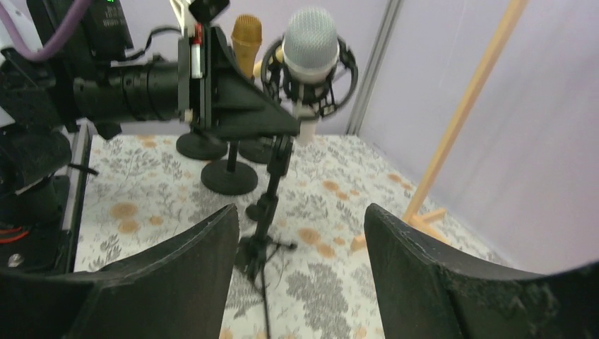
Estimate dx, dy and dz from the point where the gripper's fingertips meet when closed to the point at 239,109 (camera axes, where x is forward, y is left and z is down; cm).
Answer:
(12.7, 5.6, -7.6)

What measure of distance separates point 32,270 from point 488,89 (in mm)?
805

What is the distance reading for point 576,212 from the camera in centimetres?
51.5

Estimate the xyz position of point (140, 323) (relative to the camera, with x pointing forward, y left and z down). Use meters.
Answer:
(0.062, 0.033, 0.031)

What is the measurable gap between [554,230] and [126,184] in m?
0.766

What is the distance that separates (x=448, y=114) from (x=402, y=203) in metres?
0.236

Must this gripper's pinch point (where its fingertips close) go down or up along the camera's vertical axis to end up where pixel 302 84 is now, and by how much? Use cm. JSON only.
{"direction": "up", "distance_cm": 9.9}

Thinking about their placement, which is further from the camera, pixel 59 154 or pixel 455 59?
pixel 455 59

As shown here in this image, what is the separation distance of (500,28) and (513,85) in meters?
0.226

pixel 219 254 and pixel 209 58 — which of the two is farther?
pixel 209 58

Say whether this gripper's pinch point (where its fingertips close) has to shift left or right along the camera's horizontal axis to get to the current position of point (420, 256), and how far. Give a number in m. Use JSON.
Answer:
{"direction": "right", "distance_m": 0.032}

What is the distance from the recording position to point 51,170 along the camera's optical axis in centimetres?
37.3

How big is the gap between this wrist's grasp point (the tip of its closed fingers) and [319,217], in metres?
0.434

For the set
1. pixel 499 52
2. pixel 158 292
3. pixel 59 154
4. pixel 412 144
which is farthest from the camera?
pixel 412 144

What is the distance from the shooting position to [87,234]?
0.426 meters

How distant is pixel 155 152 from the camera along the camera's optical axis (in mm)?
637

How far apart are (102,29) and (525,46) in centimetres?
66.9

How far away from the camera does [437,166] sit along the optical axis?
51.6cm

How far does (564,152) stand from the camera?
0.523 m

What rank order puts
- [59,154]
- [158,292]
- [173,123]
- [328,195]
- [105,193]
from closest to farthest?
1. [158,292]
2. [59,154]
3. [105,193]
4. [328,195]
5. [173,123]

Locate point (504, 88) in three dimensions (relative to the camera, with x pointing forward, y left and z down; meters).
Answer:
(0.598, -0.400, -0.167)

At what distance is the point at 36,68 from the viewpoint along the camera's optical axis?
27.3 cm

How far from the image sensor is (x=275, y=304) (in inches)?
15.87

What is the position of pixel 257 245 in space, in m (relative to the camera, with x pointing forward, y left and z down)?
(0.353, 0.052, 0.084)

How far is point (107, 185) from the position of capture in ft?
1.701

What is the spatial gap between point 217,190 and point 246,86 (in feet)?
1.067

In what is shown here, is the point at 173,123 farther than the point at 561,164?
Yes
